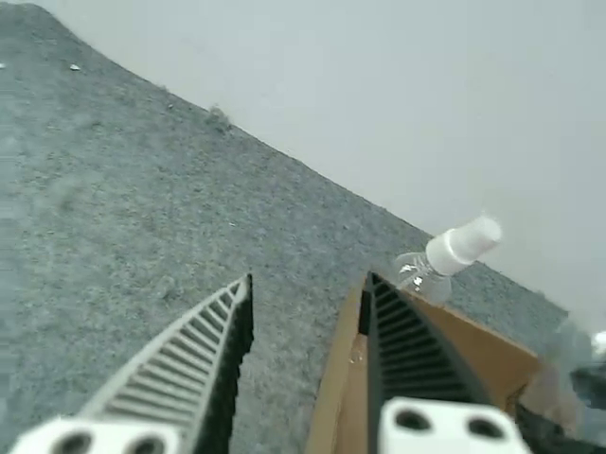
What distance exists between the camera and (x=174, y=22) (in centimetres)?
52.3

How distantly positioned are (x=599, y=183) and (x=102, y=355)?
1.695 feet

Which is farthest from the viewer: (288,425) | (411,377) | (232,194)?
(232,194)

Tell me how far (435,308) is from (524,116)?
0.247 metres

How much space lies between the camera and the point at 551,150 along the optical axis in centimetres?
47.4

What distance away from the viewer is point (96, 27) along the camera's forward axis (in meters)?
0.535

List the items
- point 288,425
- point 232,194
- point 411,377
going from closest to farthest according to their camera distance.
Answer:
point 411,377 → point 288,425 → point 232,194

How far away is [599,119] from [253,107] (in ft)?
1.271

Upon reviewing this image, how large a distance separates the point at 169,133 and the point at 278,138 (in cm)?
14.3

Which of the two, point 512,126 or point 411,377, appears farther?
point 512,126

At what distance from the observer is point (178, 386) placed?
8.8 centimetres

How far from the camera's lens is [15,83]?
0.441 metres

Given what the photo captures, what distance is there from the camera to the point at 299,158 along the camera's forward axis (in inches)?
22.10

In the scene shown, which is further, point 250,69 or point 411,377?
point 250,69

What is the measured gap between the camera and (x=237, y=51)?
524 mm

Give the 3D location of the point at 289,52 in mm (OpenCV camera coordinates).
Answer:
(-16, -212, 509)

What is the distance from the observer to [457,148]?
0.511 meters

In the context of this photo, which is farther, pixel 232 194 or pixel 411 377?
pixel 232 194

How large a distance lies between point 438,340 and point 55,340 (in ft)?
0.933

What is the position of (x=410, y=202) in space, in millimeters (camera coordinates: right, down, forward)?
(143, -37, 566)

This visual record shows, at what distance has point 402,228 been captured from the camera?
0.534m

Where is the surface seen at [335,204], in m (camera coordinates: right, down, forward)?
(0.039, -0.031, 0.512)
